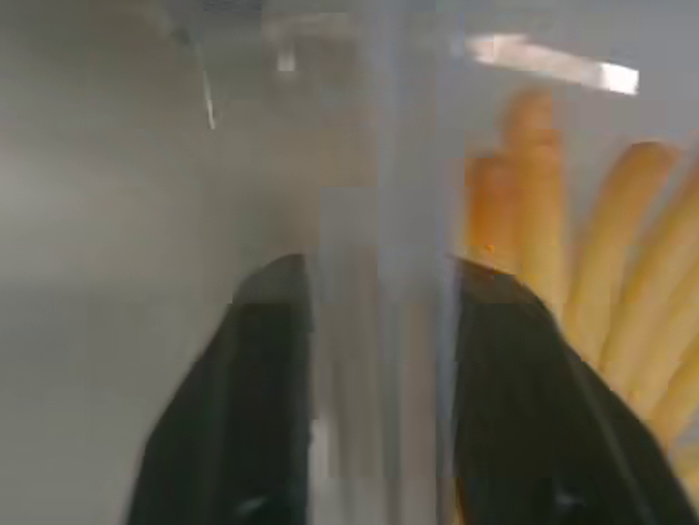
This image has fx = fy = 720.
<question>For point (462, 356) and point (603, 346), whose distance to the camera is larger?
A) point (462, 356)
B) point (603, 346)</question>
<answer>B)</answer>
<question>Camera-to-point (29, 160) range?
A) 42.5 centimetres
B) 24.3 centimetres
C) 13.9 centimetres</question>
<answer>C)</answer>
<question>Less than 4 centimetres from the camera: is that where point (229, 349) is?
A) Yes
B) No</question>
<answer>B)</answer>
<question>please estimate depth for point (503, 324)
A) 12.6 centimetres
B) 7.8 centimetres</question>
<answer>B)</answer>
